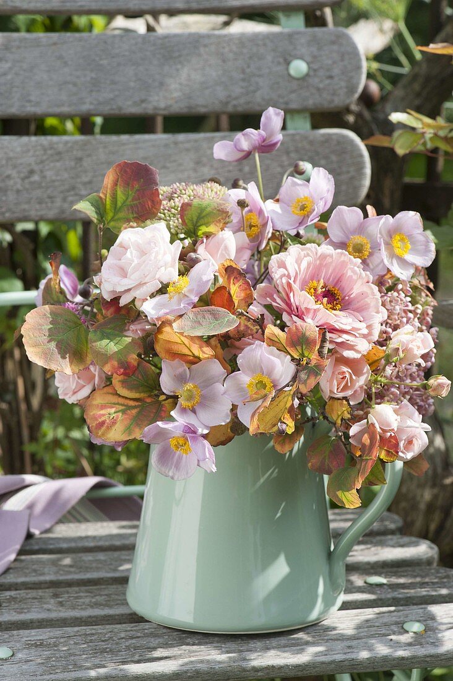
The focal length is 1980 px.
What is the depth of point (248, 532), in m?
1.594
